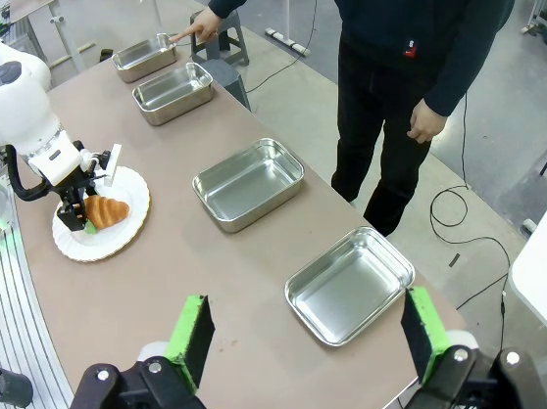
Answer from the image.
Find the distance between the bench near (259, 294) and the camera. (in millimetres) It's roughly 561 millimetres from the lens.
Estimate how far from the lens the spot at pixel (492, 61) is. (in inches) Roughly 97.4 inches.
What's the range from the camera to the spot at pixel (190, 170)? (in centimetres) It's about 71.8 centimetres away.
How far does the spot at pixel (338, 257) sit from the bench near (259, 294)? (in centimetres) I'd say 14.1 centimetres.
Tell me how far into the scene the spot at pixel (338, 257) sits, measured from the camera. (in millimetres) Looks like 561 millimetres.
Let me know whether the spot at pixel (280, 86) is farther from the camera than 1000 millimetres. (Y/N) Y
